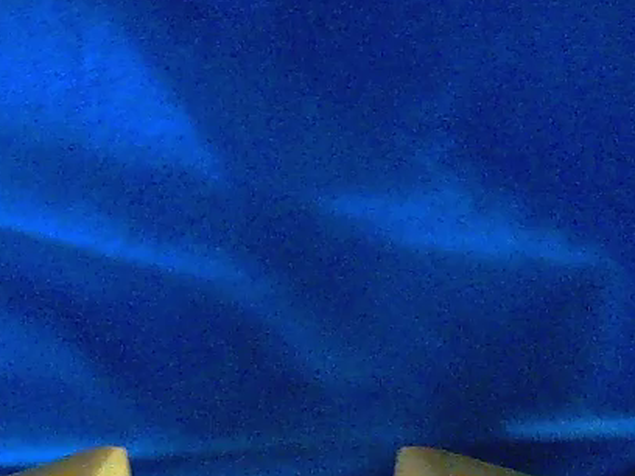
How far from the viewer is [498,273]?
3.60 inches

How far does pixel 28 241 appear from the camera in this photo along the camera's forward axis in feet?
0.347

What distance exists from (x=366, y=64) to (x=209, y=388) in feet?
0.205

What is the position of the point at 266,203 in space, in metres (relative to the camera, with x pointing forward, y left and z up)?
(0.096, 0.008, 0.005)

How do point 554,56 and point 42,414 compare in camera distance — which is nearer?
point 554,56

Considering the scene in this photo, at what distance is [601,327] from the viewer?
0.091 m

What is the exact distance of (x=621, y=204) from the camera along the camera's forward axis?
0.085 metres

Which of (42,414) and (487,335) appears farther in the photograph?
(42,414)

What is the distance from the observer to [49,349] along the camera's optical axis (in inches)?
4.44

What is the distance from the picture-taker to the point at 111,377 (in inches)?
4.43

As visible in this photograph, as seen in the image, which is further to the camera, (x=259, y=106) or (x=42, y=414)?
(x=42, y=414)

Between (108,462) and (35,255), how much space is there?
0.045m

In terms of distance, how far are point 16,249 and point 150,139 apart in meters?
0.035

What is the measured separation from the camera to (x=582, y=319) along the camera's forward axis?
0.091 meters

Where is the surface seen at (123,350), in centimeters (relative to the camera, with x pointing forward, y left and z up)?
(11.0, 3.6, -2.1)

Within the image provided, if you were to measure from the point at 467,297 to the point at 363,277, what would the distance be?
16mm

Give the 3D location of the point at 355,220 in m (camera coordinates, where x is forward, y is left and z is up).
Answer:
(0.094, -0.006, 0.003)

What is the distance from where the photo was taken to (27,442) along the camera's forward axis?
119 mm

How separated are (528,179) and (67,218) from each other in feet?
0.242

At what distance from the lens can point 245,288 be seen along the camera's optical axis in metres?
0.101
